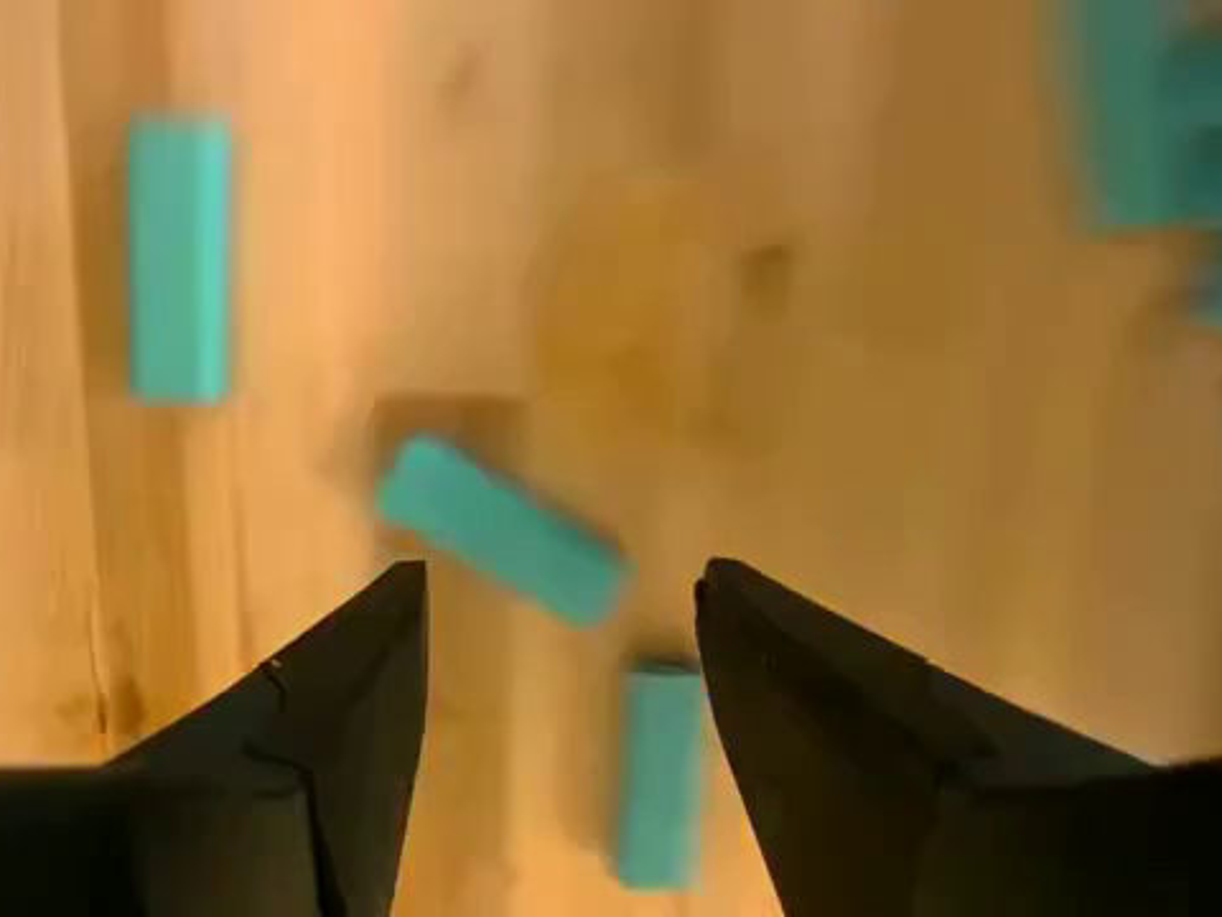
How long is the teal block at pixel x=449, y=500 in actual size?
3.1 inches.
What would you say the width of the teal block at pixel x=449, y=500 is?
1.1 inches.
